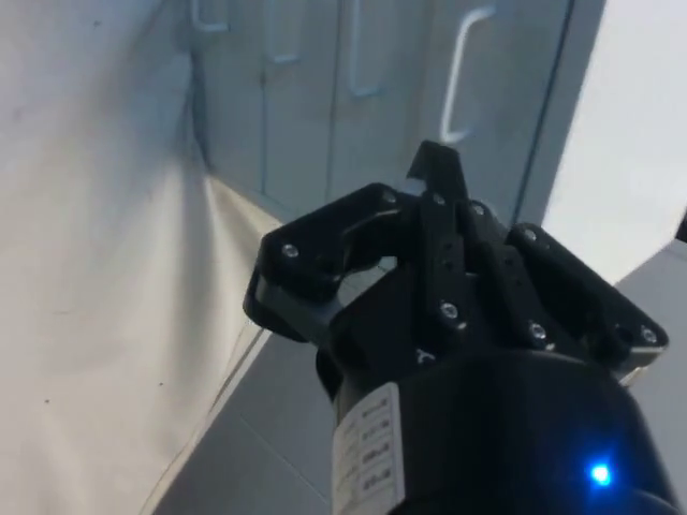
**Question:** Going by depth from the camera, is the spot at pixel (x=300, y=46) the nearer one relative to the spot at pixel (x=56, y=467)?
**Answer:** Yep

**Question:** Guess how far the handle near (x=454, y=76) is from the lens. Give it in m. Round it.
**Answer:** 0.35 m

